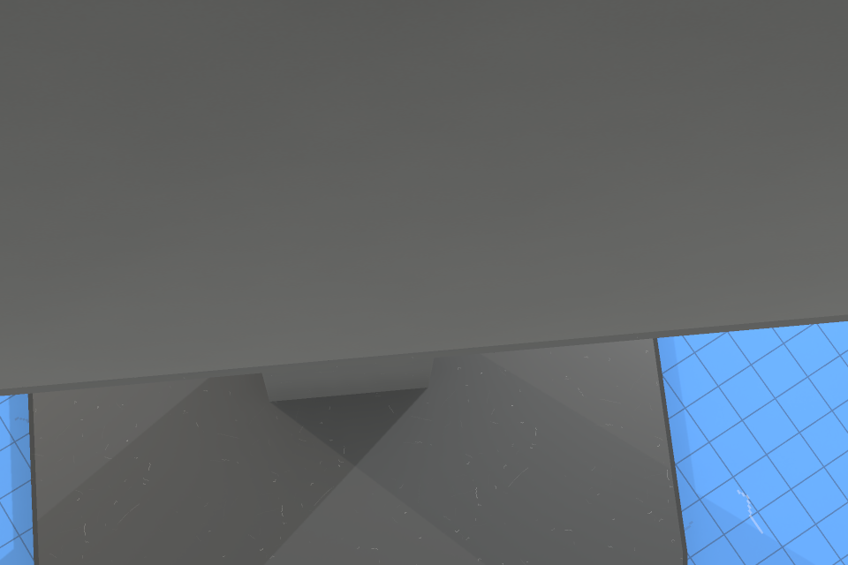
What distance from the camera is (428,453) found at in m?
0.56

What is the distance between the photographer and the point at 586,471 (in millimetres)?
558

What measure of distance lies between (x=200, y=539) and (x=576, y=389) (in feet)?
0.45

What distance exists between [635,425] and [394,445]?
0.275ft

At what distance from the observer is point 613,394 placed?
566 millimetres

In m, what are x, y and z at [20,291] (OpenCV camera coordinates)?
(-0.091, 0.002, 0.367)

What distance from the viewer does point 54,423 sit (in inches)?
21.88

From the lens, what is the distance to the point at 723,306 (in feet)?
1.47

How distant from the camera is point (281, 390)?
54.5 centimetres

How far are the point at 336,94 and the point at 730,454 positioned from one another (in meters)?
0.34

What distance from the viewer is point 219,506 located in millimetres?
550

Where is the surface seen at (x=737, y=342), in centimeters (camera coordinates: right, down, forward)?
(11.2, 2.2, 58.3)

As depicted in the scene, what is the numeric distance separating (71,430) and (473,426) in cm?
13.8

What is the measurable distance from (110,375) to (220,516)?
0.11 meters

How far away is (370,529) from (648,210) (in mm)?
229

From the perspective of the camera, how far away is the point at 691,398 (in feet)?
1.89

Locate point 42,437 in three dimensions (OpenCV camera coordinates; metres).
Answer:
(-0.130, 0.053, 0.554)

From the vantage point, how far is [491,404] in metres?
0.56
